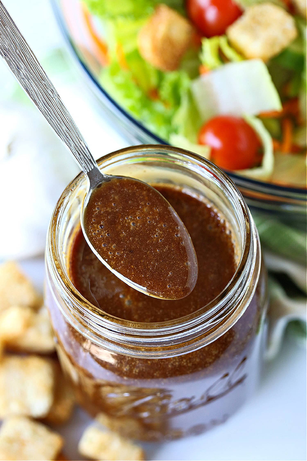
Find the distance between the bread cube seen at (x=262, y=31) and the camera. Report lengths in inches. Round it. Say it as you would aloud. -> fourteen inches
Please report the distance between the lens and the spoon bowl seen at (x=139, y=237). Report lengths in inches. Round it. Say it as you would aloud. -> ten inches
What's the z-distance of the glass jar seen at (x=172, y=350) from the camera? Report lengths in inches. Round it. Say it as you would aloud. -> ten inches
